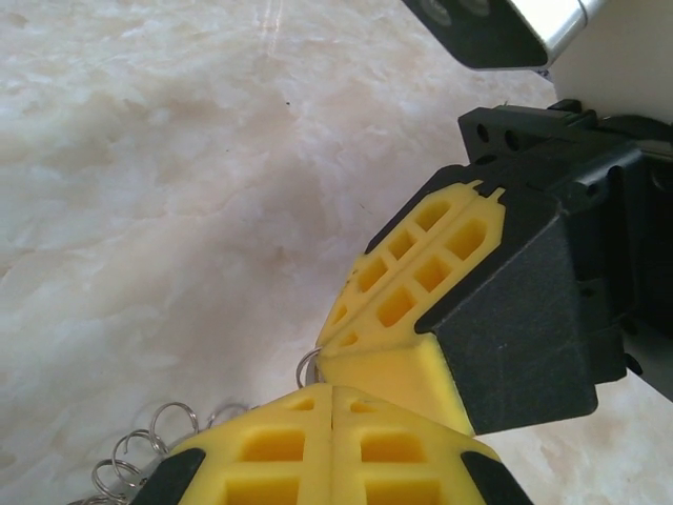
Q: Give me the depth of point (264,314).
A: Roughly 8.8 inches.
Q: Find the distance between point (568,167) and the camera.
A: Roughly 3.5 inches.
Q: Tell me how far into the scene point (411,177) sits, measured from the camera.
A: Roughly 12.2 inches.
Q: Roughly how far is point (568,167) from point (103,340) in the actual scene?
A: Roughly 7.9 inches.
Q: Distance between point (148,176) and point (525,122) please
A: Roughly 8.4 inches.
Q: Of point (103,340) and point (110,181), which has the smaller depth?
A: Point (103,340).
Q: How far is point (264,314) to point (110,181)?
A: Roughly 4.8 inches.
